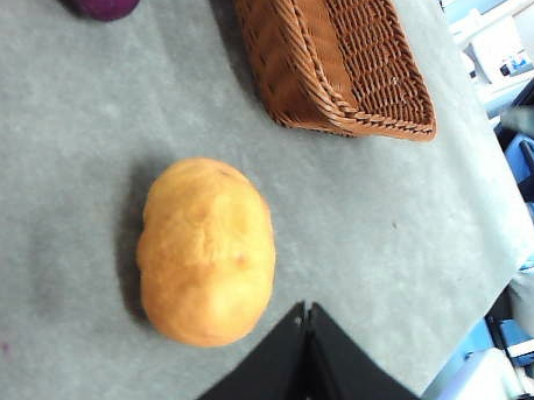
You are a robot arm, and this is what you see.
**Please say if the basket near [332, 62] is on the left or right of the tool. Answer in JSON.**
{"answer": "right"}

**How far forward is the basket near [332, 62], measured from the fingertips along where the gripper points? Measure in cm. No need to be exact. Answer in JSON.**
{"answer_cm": 39}

